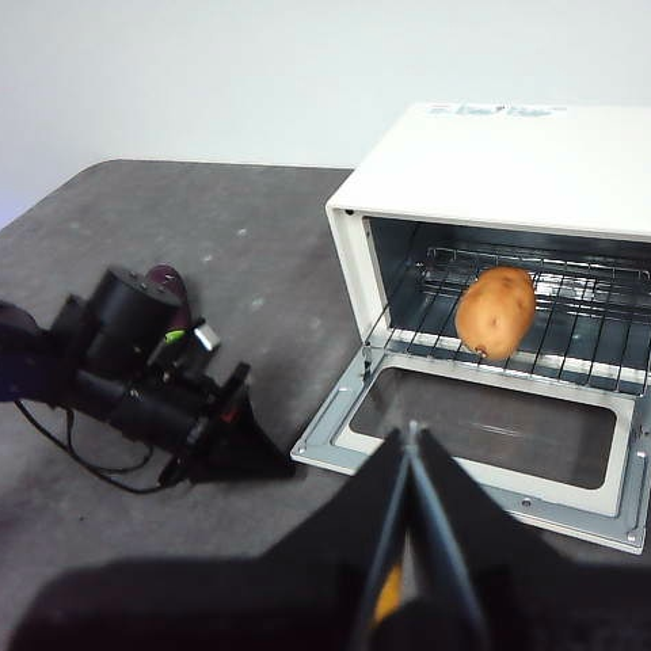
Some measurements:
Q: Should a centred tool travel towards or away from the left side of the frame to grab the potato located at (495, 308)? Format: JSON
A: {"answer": "away from"}
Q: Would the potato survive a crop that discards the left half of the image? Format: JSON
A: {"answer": "yes"}
